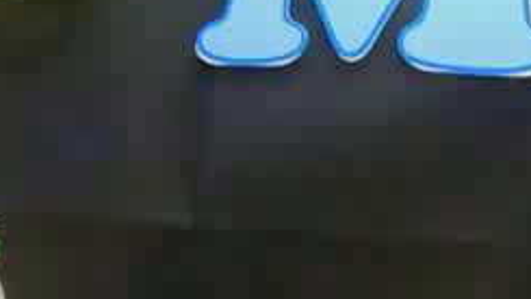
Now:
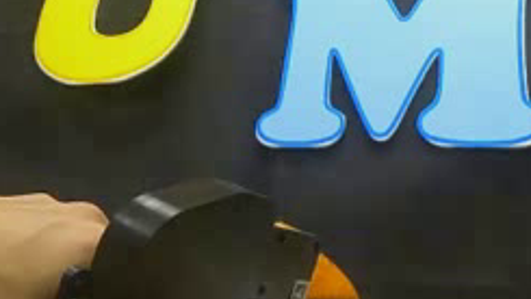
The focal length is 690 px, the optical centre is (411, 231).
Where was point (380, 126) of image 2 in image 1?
[350, 43]
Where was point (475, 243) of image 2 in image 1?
[459, 192]
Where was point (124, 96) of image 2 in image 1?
[35, 6]
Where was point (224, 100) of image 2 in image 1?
[158, 9]
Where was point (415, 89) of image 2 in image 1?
[395, 2]
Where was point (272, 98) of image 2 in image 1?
[217, 7]
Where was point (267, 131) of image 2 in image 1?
[210, 45]
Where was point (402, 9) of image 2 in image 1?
out of view
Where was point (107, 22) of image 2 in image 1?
out of view
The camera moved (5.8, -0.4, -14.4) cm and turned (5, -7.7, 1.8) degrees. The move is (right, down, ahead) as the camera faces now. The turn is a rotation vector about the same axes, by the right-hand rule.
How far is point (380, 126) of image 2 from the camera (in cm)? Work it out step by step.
Match in image 1: (350, 43)
Lens distortion: too large to triangulate
Depth by eye ≈ 79.8 cm
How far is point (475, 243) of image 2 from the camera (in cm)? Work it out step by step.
Match in image 1: (459, 192)
Lens distortion: small
Corrected for the turn = (459, 192) rotated by (-5, 7.7, -1.8) degrees = (553, 249)
Parallax in x = 553 - 475 = 78 px
Pixels from centre = 553 - 411 = 142 px
Depth = (focal length × move right - pixels from centre × move ahead) / parallax = (690 × 5.8 - 142 × (-14.4)) / 78 = (4002 - (-2044.8)) / 78 = 6046.8 / 78 = 77.5 cm
